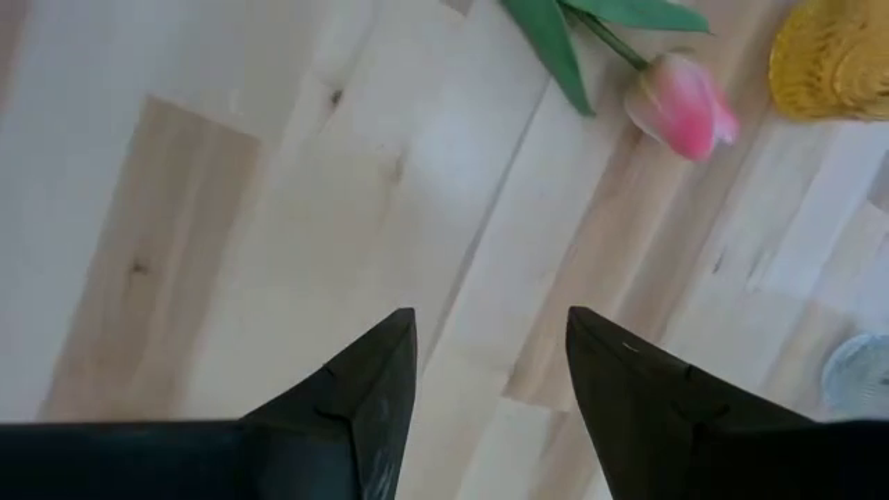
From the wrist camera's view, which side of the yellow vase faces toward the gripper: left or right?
left
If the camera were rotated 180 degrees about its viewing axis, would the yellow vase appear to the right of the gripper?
no
